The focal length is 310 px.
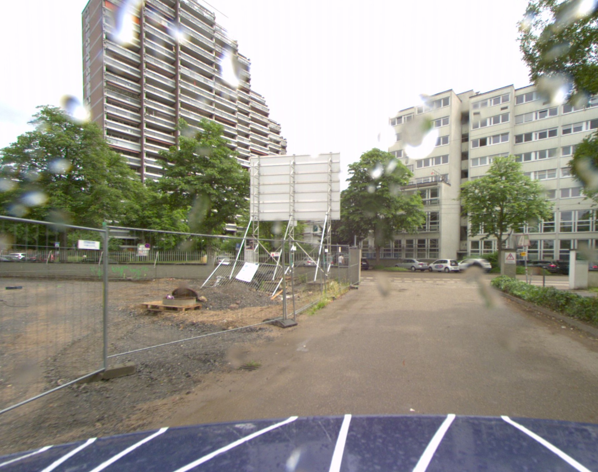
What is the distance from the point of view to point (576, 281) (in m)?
11.9

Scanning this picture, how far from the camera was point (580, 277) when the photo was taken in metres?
11.8

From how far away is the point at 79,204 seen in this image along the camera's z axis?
26.9 m

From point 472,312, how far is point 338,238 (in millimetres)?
31949

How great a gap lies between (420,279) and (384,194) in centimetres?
1265

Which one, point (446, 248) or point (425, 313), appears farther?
point (446, 248)

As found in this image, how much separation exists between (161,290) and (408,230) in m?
27.5

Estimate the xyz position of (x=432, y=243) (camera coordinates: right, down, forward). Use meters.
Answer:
(21.87, 1.05, 46.69)

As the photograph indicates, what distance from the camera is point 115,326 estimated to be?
816 cm

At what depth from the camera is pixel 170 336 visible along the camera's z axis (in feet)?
22.9

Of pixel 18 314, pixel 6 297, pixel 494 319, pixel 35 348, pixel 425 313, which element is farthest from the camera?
pixel 6 297

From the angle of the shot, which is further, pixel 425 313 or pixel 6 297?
pixel 6 297

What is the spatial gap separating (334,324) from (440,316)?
2997mm

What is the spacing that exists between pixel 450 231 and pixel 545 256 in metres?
15.1

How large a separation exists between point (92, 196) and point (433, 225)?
140 feet

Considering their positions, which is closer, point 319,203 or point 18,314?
point 18,314

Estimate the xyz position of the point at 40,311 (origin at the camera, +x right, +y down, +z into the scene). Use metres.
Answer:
(-7.73, 2.37, 10.69)

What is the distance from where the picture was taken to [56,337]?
24.1 ft

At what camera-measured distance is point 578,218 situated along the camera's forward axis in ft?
112

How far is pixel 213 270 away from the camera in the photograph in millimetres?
18418

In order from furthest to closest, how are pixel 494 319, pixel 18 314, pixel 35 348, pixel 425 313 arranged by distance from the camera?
pixel 18 314
pixel 425 313
pixel 494 319
pixel 35 348

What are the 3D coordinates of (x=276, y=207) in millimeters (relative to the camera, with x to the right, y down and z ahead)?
(-977, -1476, 16985)

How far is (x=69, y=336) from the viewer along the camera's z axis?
7.30 metres
